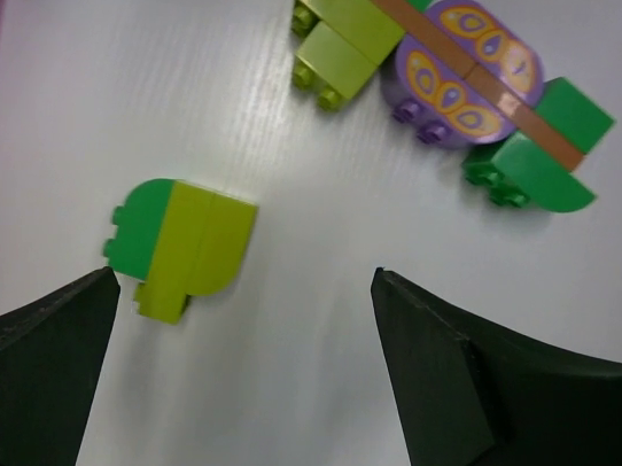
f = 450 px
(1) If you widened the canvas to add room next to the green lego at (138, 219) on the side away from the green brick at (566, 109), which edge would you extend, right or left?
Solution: Left.
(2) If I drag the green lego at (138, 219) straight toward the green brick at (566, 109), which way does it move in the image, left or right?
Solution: Right.
